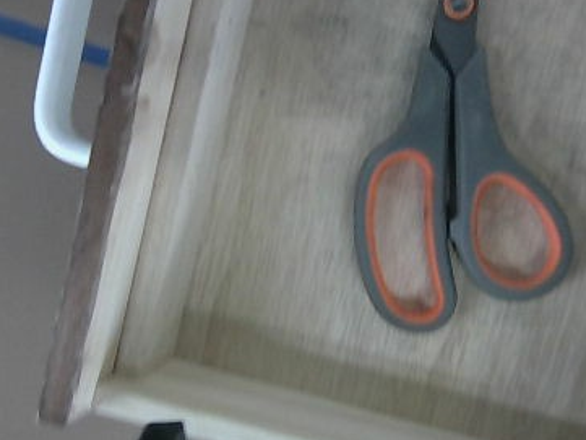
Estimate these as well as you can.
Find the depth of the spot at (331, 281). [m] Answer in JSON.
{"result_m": 0.277}
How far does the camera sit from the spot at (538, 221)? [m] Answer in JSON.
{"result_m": 0.260}
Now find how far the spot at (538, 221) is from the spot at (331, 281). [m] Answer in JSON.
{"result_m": 0.076}
